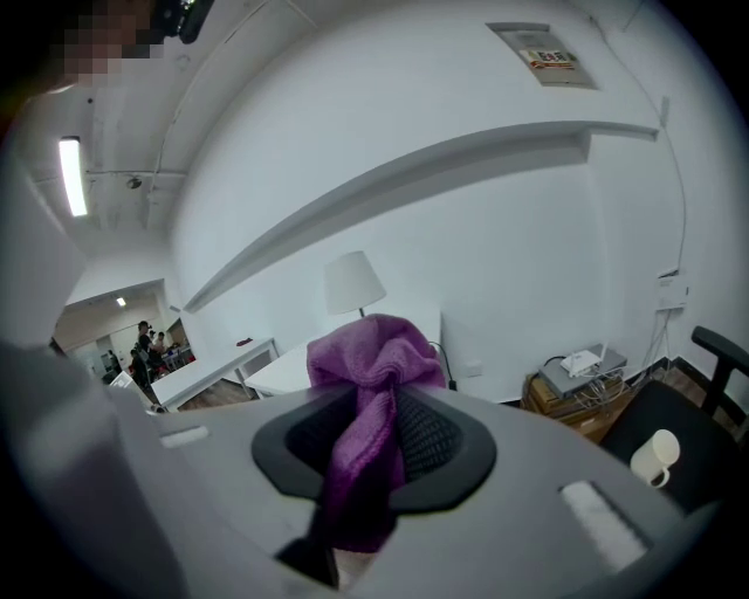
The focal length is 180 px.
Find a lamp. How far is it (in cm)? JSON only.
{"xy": [352, 283], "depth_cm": 51.4}
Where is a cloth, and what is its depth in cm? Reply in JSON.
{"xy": [378, 352], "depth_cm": 9.9}
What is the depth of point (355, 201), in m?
0.842
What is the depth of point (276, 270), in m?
1.162
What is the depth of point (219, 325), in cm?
175.0
